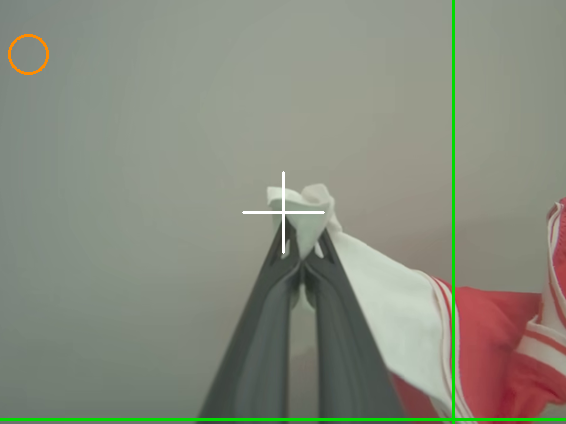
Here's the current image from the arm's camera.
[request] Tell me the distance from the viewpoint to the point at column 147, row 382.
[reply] 0.424 meters
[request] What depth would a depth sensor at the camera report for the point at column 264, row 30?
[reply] 0.238 meters
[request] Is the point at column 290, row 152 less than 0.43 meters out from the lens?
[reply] yes
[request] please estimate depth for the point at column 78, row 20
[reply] 0.216 meters
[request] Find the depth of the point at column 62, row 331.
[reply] 0.348 meters
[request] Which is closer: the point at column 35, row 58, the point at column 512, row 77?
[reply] the point at column 35, row 58
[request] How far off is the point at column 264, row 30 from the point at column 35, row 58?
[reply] 0.187 meters
